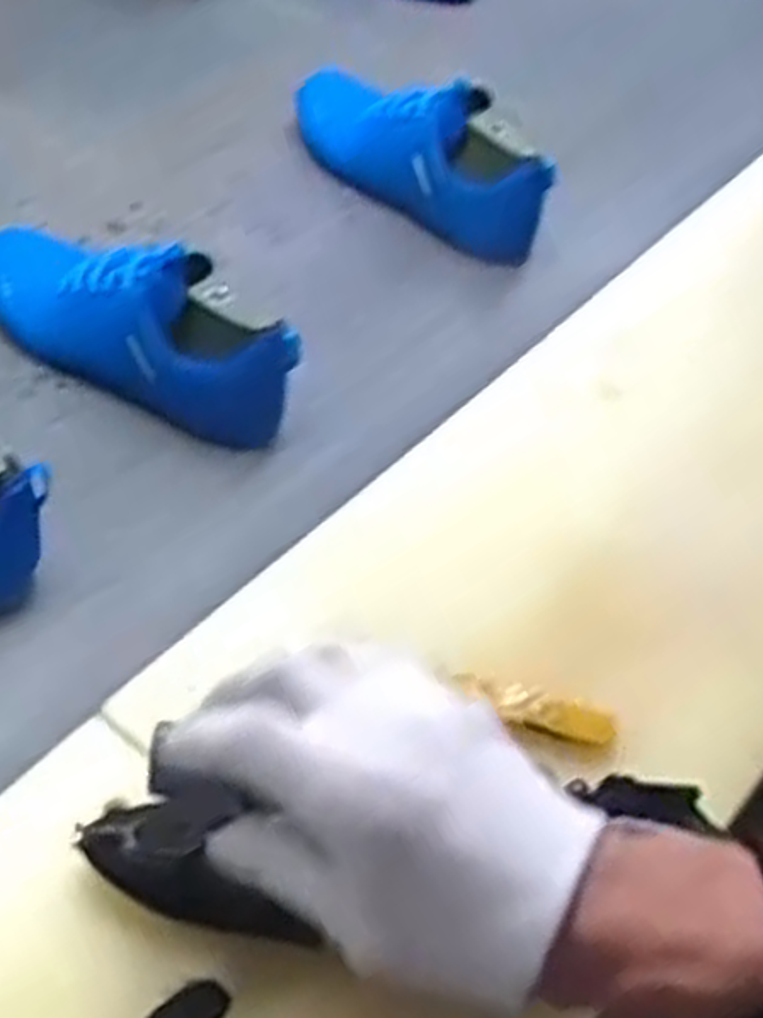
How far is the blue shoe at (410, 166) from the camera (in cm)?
108.9
